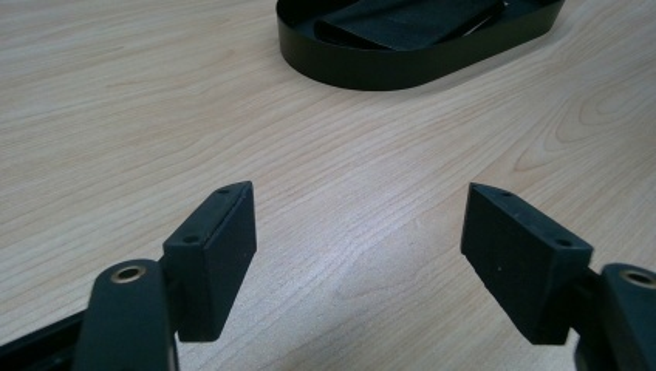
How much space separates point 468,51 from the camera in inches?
10.11

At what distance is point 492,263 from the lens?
0.286 ft

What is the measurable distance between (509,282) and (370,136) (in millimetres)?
142

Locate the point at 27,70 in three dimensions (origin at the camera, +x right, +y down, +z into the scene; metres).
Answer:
(-0.231, -0.089, 0.256)

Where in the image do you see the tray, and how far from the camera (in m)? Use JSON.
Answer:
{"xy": [403, 70], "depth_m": 0.236}

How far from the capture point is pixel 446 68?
0.831 ft

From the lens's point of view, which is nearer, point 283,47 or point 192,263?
point 192,263

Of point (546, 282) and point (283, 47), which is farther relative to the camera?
point (283, 47)

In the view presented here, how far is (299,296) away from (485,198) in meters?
0.087

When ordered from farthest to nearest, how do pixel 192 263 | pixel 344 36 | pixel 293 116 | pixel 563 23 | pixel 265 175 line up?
1. pixel 563 23
2. pixel 344 36
3. pixel 293 116
4. pixel 265 175
5. pixel 192 263

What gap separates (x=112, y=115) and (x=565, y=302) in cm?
25.5

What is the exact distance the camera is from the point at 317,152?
0.659 ft

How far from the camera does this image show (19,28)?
301 millimetres

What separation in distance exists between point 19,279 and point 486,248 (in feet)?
0.609

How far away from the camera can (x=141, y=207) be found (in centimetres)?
17.1

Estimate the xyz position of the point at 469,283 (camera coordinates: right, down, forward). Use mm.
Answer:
(62, 43, 146)

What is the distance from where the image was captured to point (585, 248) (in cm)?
6.6

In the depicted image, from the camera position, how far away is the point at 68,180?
183mm
